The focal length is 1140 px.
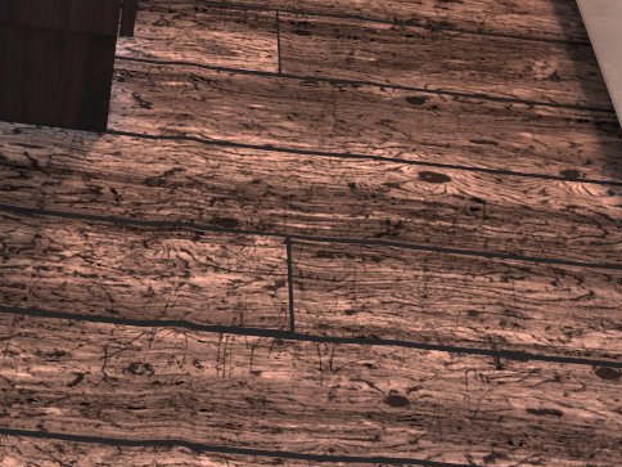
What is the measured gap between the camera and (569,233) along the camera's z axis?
189cm

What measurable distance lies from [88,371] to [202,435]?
0.18 m

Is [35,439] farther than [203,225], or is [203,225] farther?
[203,225]

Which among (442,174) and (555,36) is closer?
(442,174)

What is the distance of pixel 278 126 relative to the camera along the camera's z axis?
1.94 meters

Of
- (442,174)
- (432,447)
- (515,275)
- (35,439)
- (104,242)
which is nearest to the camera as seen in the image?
(35,439)

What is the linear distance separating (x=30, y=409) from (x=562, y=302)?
821 mm

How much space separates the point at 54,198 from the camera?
67.3 inches

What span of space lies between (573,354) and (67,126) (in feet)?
2.83

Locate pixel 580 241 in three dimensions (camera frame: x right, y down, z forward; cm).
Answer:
(43, 1, 188)

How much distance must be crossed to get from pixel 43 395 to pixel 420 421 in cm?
51

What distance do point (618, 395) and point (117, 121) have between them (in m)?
0.88

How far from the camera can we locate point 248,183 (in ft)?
5.97

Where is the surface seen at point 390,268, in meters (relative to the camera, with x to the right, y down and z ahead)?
(0.12, 0.05, 1.75)

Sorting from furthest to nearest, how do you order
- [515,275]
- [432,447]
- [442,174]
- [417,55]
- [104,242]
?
[417,55], [442,174], [515,275], [104,242], [432,447]

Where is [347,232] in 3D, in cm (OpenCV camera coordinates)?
(6, 0, 179)

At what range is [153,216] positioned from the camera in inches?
67.9

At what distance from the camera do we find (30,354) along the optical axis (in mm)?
1494

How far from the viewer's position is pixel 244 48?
208 cm

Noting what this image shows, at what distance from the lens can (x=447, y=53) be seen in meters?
2.19

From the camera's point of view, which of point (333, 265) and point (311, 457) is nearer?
point (311, 457)

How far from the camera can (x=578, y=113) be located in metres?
2.13

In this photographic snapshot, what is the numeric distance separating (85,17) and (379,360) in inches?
25.7
